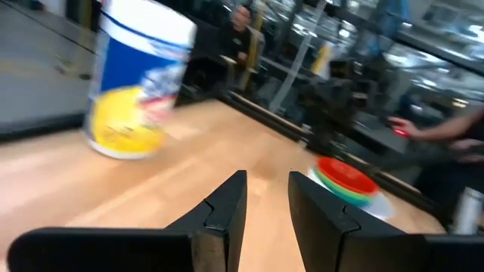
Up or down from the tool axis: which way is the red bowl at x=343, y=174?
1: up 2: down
2
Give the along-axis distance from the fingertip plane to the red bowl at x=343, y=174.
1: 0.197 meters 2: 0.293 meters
2
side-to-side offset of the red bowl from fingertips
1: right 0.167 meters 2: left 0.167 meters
1
